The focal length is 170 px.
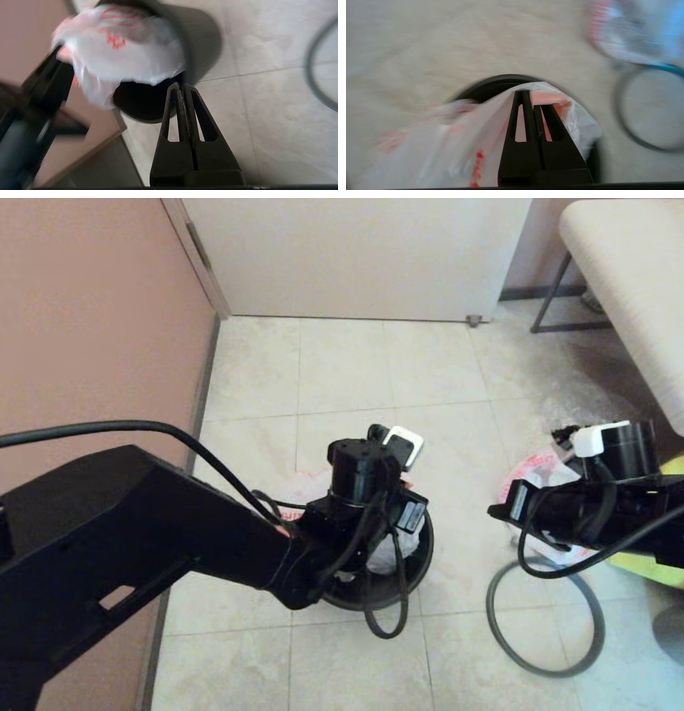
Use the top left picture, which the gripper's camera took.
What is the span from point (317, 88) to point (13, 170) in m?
0.55

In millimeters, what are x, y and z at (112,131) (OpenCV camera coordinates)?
(-289, 183, 857)

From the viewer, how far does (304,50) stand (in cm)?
37.9

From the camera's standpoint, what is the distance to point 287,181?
0.53 m

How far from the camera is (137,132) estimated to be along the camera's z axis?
86.9cm

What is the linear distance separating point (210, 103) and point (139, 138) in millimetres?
466

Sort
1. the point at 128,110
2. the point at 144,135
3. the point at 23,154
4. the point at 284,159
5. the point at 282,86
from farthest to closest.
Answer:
the point at 144,135 > the point at 284,159 > the point at 282,86 > the point at 128,110 > the point at 23,154

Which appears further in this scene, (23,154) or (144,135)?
(144,135)

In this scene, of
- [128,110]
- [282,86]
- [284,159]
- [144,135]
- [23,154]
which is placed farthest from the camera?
[144,135]

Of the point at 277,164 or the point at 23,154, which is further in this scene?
the point at 277,164

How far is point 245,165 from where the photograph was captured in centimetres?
58.9

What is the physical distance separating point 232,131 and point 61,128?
1.688 feet

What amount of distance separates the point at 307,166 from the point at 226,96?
29.6 cm

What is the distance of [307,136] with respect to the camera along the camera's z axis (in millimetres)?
446

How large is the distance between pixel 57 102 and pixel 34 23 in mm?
643

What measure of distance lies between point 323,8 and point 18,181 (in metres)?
0.55

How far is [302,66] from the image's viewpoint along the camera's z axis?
0.39m

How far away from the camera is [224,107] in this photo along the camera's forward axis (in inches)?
21.45

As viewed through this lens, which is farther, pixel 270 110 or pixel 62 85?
pixel 270 110

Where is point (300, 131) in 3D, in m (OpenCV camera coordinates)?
(0.349, 0.095, 0.451)

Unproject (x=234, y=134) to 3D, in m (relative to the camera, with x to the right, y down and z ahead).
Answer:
(0.215, 0.131, 0.566)

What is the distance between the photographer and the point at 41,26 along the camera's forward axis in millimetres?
637

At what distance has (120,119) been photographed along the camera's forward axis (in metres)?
0.89
